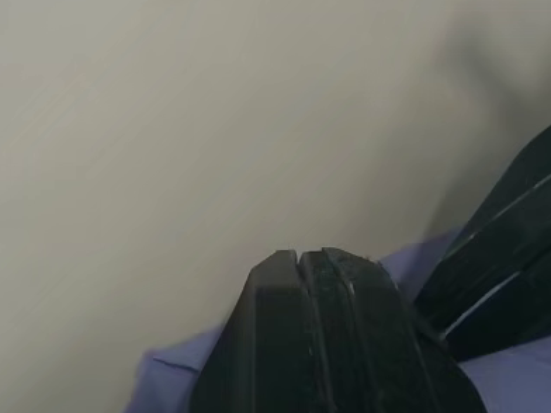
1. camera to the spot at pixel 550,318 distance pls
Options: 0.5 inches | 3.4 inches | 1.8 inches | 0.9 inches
3.4 inches
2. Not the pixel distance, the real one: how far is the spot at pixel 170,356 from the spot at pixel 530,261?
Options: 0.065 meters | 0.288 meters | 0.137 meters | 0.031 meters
0.065 meters
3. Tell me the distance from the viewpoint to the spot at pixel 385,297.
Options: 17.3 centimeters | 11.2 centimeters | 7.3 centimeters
7.3 centimeters
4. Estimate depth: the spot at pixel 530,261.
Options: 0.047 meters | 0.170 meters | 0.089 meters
0.089 meters
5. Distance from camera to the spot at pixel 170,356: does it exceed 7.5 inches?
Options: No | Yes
No
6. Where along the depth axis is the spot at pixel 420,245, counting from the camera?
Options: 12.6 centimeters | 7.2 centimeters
12.6 centimeters
